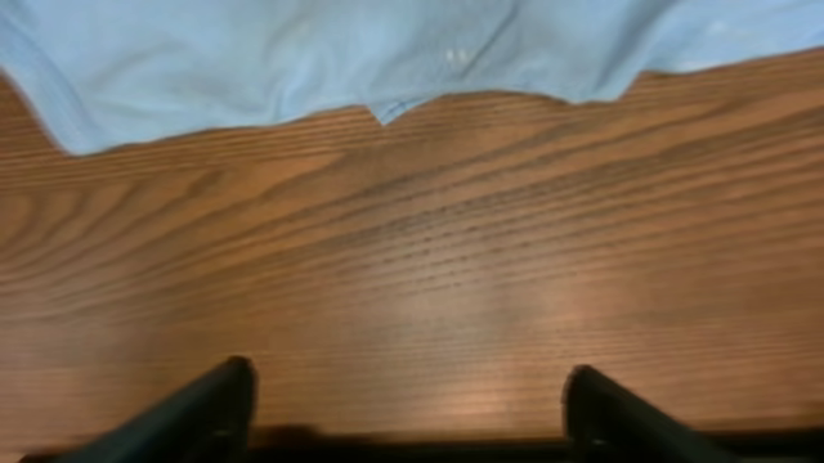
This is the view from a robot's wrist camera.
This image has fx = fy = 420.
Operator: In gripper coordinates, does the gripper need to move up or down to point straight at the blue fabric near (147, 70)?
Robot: up
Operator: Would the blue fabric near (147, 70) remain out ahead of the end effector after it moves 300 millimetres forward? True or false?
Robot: false
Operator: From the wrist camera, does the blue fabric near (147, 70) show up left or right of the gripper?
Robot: left
